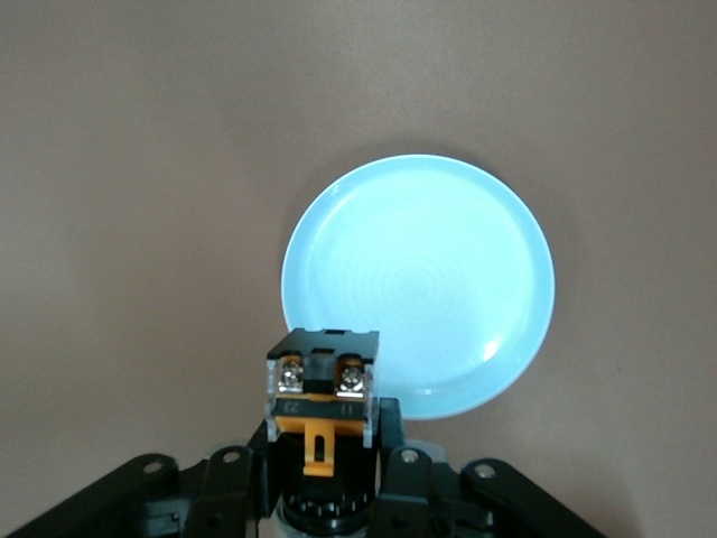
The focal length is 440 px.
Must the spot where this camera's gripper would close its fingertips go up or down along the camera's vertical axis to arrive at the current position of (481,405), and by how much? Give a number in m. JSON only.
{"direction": "down", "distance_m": 0.038}

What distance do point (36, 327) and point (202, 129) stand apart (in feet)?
0.71

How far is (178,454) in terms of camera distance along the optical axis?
36.4 centimetres

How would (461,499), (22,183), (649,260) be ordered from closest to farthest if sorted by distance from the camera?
(461,499), (649,260), (22,183)

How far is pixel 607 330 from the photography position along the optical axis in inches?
12.23

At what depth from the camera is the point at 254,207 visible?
317mm

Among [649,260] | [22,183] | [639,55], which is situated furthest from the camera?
[22,183]

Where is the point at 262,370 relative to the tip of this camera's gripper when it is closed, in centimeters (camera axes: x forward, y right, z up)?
(17.7, -6.8, -1.4)

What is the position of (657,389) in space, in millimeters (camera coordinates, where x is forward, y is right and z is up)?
(315, 216, -85)

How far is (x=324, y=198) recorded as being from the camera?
300mm

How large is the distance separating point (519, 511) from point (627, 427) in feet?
0.95

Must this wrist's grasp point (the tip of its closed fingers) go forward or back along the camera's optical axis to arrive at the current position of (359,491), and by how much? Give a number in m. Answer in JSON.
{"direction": "back", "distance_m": 0.041}

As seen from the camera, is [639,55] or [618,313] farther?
[618,313]

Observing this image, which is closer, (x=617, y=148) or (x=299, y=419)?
(x=299, y=419)

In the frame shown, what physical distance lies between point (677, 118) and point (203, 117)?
1.048 feet

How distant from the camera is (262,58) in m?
0.30

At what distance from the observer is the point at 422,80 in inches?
11.40

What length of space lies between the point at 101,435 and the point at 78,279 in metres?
0.14

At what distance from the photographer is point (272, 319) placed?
33.3 cm

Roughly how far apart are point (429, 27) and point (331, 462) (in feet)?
0.90

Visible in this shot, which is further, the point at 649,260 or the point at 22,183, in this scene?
the point at 22,183

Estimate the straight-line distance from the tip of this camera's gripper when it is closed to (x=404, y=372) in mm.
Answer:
164

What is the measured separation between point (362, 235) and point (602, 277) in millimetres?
171

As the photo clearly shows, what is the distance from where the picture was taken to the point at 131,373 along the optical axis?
0.35m

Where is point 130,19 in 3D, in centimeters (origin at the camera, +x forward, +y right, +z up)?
(29.9, -16.1, 17.7)

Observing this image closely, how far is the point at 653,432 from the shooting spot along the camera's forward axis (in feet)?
1.05

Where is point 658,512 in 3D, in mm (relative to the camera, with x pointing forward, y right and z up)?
(334, 229, -185)
